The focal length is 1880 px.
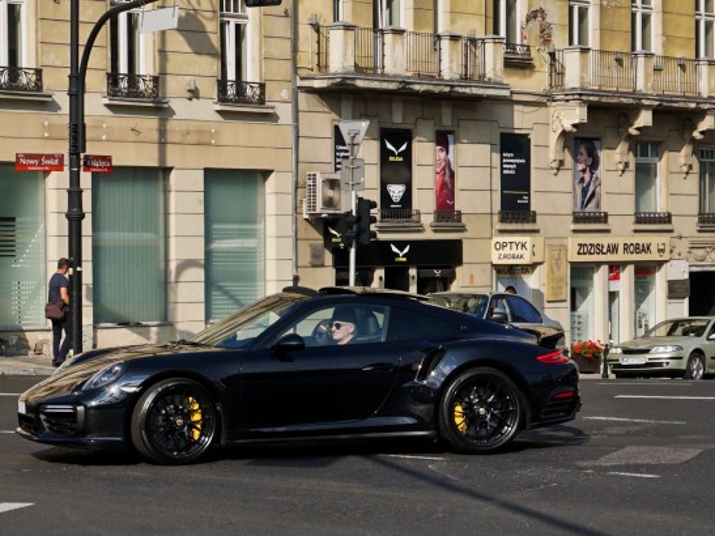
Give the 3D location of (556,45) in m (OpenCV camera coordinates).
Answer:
(4.58, -5.14, 43.80)

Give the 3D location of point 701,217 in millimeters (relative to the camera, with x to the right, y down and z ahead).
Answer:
(8613, -1258, 47679)

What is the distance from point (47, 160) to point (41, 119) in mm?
3318

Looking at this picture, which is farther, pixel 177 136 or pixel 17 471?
pixel 177 136

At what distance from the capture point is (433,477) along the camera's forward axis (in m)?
14.3

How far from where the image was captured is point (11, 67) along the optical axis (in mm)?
34593

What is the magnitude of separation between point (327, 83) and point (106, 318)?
683 centimetres

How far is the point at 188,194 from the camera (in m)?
37.2

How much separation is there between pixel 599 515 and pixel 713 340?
80.9ft

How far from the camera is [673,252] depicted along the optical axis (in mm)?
46626

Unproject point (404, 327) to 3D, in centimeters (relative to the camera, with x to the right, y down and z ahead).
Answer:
(39, 50, 1569)

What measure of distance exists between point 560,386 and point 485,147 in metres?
26.3

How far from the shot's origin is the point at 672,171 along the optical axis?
46.7 m

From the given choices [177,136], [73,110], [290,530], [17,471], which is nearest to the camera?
[290,530]

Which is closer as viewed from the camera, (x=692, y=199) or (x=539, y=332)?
(x=539, y=332)

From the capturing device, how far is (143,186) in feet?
121

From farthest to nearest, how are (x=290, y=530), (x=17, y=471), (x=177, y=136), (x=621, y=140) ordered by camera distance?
(x=621, y=140) → (x=177, y=136) → (x=17, y=471) → (x=290, y=530)

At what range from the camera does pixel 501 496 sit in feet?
43.5

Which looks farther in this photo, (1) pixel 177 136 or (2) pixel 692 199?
(2) pixel 692 199

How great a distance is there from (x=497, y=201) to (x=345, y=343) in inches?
1077

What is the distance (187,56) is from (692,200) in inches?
619

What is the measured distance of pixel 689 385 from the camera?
28625 mm

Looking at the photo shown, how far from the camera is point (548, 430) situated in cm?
1866
